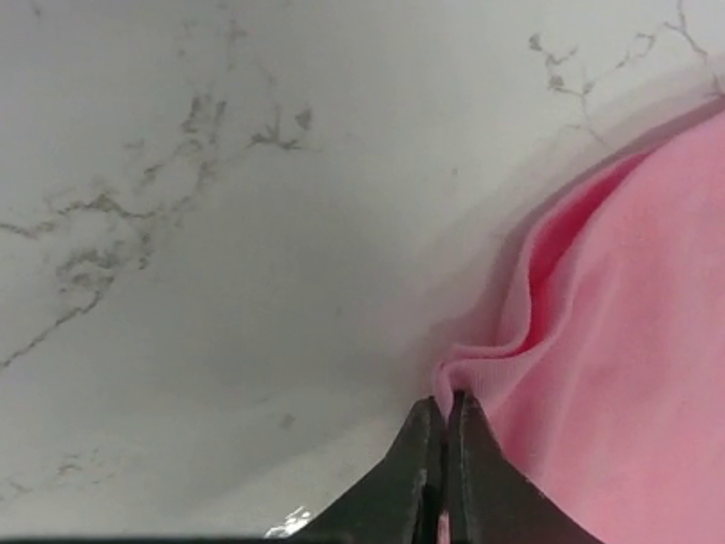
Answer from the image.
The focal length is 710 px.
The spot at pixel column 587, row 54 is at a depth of 151mm.
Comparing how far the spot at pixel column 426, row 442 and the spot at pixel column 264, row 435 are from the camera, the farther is the spot at pixel column 264, row 435.
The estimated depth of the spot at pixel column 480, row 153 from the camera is 146mm.
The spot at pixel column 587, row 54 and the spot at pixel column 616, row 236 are 42mm apart.
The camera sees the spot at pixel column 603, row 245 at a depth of 162mm.
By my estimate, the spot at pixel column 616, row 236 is 164mm from the camera.
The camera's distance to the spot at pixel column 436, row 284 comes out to 151mm.
